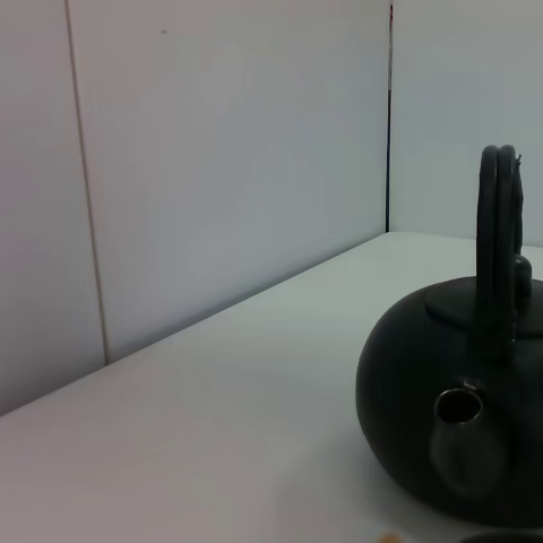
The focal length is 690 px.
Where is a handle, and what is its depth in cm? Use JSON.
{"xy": [500, 186], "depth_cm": 26.7}
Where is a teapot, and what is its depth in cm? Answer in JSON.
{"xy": [508, 395], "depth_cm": 26.5}
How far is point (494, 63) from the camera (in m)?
0.701
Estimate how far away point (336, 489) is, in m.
0.328
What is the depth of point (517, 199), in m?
0.275
